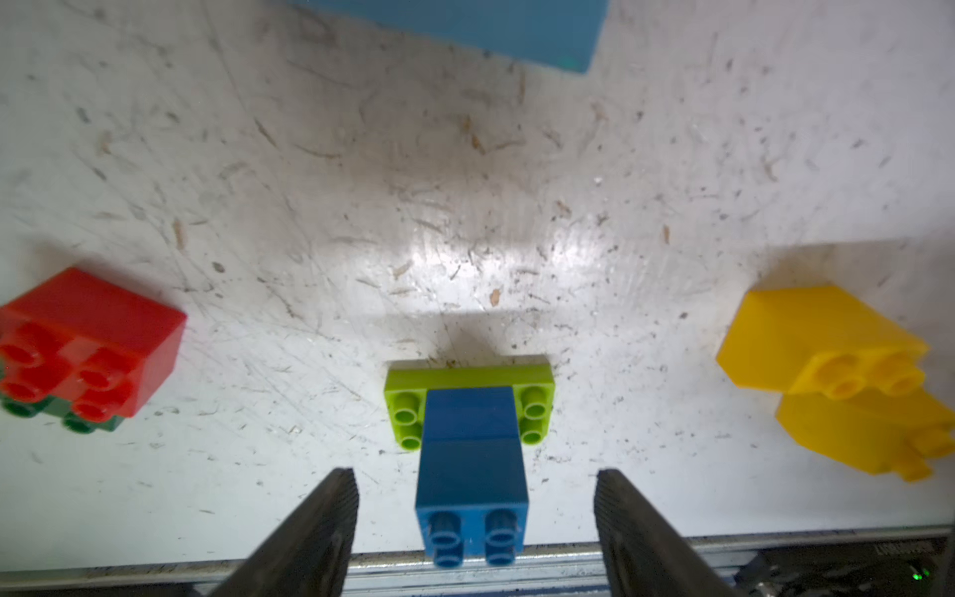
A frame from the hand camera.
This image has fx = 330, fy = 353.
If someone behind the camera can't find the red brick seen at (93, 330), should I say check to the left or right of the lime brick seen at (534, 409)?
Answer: left
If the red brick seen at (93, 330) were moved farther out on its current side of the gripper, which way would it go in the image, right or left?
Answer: left
